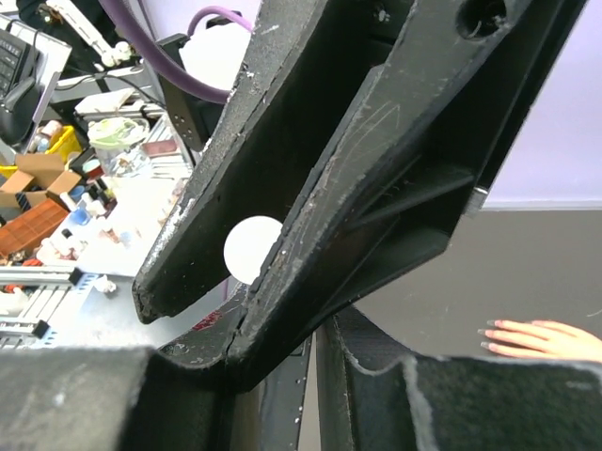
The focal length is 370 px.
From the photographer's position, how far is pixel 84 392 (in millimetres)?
33

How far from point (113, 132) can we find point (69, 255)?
0.302m

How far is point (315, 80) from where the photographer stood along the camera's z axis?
82 millimetres

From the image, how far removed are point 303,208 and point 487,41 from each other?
0.044m

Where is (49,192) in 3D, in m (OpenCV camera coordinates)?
(-1.440, -0.209, 2.088)

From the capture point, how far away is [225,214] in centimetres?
7.8

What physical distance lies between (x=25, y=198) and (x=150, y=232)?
6.070 feet

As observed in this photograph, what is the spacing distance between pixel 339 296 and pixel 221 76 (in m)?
0.278

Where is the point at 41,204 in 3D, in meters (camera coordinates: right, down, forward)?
(-1.427, -0.134, 2.009)

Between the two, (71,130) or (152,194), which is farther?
(71,130)

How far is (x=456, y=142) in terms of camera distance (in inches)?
3.75

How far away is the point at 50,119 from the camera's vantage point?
102.12 inches

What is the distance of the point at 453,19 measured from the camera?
6.5 centimetres

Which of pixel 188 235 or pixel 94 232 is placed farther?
pixel 94 232

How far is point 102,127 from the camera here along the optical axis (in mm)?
890

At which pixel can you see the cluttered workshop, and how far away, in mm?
(75, 169), 2207 mm

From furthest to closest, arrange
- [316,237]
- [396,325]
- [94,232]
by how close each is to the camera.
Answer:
[94,232] > [396,325] > [316,237]

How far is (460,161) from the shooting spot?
3.84 inches
